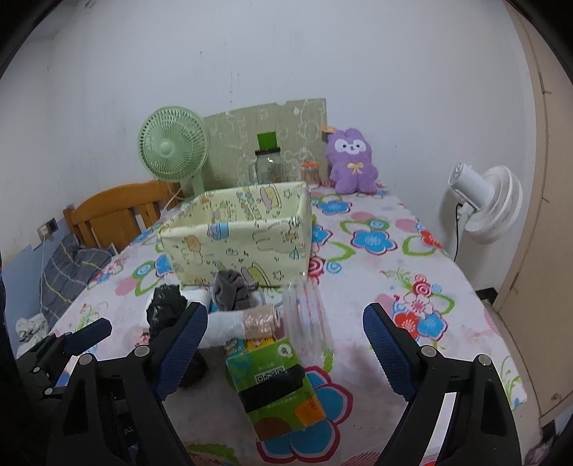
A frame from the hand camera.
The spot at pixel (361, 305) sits 0.240 meters from the camera.
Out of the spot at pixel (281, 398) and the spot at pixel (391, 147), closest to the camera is the spot at pixel (281, 398).
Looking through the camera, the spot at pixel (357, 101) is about 0.563 meters away.
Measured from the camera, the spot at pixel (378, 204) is 0.492 meters away.
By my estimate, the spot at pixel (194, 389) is 0.168 meters from the camera.
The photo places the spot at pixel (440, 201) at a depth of 0.685 meters.
